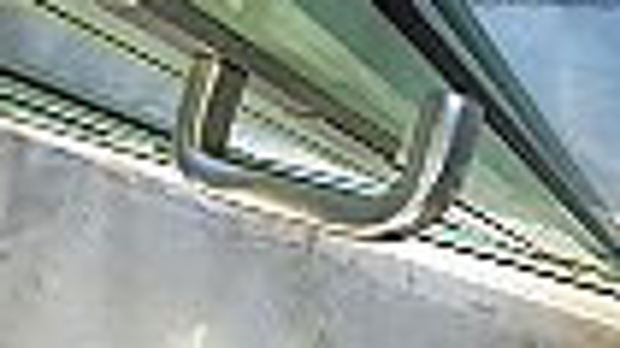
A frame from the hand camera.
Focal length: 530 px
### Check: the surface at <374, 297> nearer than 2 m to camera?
Yes

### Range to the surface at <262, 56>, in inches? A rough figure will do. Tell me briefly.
Measured from the camera, the surface at <262, 56> is 9 in away.

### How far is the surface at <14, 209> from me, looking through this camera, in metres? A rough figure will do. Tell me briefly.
From where the picture was taken, the surface at <14, 209> is about 2.58 m away.

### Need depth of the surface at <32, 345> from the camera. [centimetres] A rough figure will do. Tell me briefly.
The depth of the surface at <32, 345> is 221 cm.

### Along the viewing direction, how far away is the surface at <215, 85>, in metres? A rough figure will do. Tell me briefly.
The surface at <215, 85> is at a depth of 0.23 m.

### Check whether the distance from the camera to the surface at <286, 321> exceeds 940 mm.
Yes

